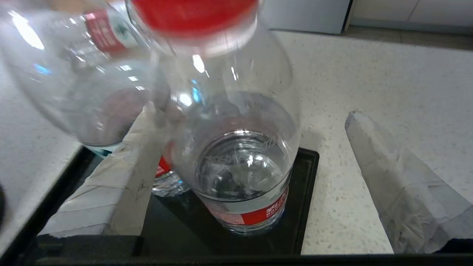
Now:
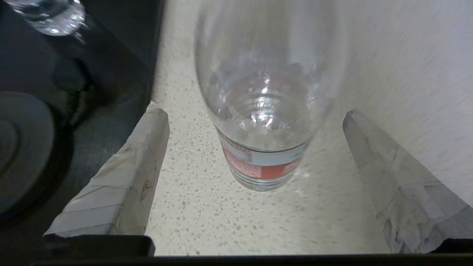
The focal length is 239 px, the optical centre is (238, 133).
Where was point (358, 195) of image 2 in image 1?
out of view
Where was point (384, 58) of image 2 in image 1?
out of view
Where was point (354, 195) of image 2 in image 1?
out of view
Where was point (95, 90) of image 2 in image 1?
out of view
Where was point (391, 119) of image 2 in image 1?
out of view
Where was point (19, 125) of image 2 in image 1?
out of view
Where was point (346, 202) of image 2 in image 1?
out of view
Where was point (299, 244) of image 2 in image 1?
out of view
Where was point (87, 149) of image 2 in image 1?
out of view
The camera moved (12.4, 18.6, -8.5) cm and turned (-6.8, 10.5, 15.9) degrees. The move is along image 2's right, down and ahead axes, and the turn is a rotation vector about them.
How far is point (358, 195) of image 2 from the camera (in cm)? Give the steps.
Same point in image 1: out of view, so can't triangulate
Estimated depth: about 21.1 cm
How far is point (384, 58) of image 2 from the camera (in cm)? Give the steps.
Same point in image 1: out of view, so can't triangulate
Estimated depth: about 26.5 cm
